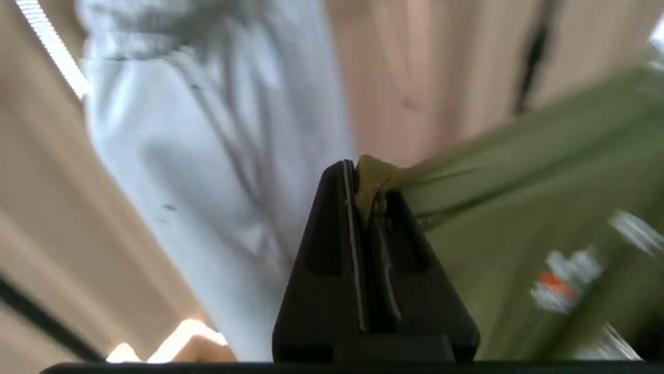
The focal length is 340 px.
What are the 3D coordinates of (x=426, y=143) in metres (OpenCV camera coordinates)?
(0.243, -0.107, 0.823)

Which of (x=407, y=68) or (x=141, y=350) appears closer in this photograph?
(x=407, y=68)

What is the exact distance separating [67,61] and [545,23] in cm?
88.2

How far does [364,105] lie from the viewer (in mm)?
693

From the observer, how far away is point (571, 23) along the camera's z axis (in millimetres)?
745

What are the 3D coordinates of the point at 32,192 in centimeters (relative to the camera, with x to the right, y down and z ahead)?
(-49.3, 0.9, 56.0)

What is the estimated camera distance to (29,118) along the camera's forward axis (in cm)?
49.9

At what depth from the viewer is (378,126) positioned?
0.740 metres

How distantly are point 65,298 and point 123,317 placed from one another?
0.139m

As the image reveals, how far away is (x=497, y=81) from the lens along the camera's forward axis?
2.537ft

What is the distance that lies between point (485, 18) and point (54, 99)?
30.03 inches

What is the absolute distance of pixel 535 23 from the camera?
0.706 meters

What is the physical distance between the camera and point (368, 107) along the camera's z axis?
70.1 centimetres

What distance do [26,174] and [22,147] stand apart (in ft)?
0.162

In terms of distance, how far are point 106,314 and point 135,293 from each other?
0.305 ft

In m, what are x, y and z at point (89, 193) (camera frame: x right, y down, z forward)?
(-0.429, 0.011, 0.604)

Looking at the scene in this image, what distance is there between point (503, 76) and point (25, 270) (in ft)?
3.549

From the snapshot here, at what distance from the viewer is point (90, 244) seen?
66.4 centimetres

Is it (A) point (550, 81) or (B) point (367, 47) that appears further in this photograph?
(A) point (550, 81)

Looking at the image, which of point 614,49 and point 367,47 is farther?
point 614,49

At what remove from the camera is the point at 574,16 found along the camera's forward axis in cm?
73.6
